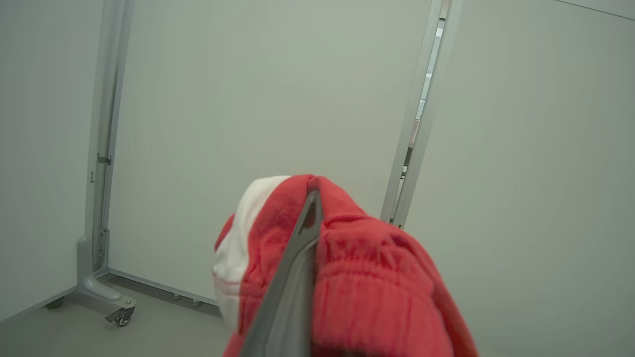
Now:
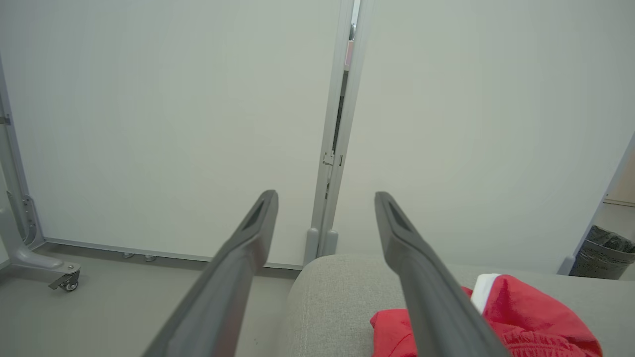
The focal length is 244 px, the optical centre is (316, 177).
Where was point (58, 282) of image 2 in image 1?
[114, 316]
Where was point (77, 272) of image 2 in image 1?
[132, 308]
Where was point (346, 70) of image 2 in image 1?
[409, 145]
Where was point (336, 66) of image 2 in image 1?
[400, 141]
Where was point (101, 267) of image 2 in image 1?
[151, 306]
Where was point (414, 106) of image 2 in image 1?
[476, 183]
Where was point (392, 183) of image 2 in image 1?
[451, 258]
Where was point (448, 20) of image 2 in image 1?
[510, 107]
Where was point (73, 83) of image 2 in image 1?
[171, 137]
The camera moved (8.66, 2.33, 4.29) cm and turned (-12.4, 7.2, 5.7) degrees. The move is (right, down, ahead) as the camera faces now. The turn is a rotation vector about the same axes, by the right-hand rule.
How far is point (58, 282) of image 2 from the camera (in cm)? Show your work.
In image 1: (114, 316)
Lens distortion: too large to triangulate
Depth ≈ 67.4 cm
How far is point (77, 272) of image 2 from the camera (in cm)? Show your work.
In image 1: (132, 308)
Lens distortion: too large to triangulate
Depth ≈ 71.1 cm
